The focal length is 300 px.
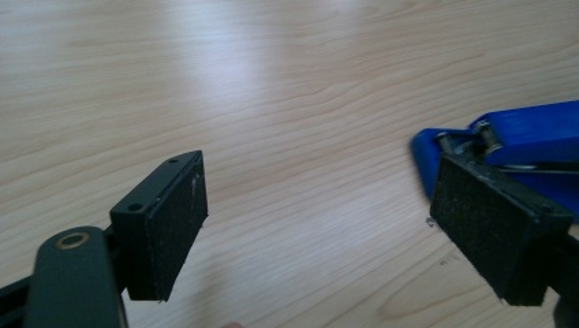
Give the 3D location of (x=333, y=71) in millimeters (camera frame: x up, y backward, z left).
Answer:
(65, -210, -33)

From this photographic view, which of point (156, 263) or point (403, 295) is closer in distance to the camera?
point (156, 263)

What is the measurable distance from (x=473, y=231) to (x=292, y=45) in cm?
18.8

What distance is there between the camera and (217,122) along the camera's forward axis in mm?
168

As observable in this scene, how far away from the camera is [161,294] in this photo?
2.69 inches

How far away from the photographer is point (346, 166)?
0.521ft

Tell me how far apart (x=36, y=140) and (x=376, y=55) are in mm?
224

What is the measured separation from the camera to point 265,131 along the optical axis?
168 millimetres

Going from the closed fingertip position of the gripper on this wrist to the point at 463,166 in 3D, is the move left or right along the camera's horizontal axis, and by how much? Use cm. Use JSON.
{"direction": "right", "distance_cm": 3.9}

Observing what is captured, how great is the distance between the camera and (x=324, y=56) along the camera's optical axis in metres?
0.221

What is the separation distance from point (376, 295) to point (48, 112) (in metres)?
0.188

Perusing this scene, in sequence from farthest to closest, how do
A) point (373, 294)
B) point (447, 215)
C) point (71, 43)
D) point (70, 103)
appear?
point (71, 43) → point (70, 103) → point (373, 294) → point (447, 215)

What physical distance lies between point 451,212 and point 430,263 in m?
0.052

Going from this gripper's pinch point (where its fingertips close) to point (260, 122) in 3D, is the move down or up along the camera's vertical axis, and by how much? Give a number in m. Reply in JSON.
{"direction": "up", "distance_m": 0.031}

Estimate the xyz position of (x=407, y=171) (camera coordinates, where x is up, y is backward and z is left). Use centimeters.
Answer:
(-0.4, -16.1, -6.5)

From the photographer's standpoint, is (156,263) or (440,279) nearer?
(156,263)

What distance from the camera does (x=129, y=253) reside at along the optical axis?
0.210ft

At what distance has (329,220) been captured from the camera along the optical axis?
138mm

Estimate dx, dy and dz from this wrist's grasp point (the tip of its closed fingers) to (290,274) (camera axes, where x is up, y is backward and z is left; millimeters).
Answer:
(-38, -8, 10)

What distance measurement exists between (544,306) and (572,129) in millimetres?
78

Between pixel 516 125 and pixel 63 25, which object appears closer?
pixel 516 125

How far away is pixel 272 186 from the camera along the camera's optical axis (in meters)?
0.146

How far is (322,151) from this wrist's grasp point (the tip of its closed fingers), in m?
0.053

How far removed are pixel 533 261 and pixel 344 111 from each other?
134mm

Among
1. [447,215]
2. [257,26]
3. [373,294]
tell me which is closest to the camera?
[447,215]

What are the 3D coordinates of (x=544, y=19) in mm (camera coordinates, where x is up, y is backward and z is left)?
(152, -312, -272)

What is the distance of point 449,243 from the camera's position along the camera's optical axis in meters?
0.137
